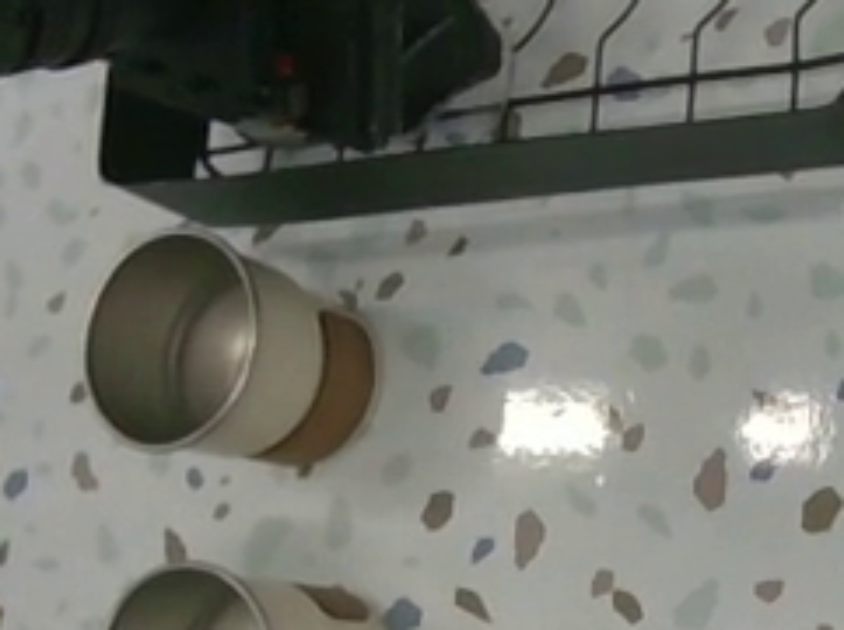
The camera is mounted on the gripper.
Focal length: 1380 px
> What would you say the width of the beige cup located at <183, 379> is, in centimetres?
10
